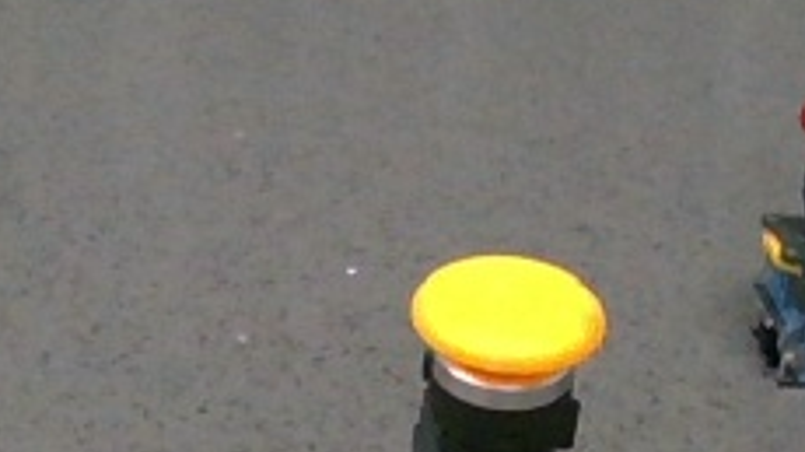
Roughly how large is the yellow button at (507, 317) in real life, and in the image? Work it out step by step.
Physical size ≈ 3.7 cm
Opposite edges: (414, 317), (603, 317)
Size in pixels = 603 − 414 = 189 px
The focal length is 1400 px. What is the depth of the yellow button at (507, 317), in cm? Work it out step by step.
Distance = focal length × physical size / size in pixels = 1400 × 3.7 / 189 = 27.4 cm
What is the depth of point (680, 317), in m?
0.416
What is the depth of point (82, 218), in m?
0.465
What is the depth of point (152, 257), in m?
0.442
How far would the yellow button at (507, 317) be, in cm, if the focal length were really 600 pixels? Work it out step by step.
Distance = focal length × physical size / size in pixels = 600 × 3.7 / 189 = 11.7 cm
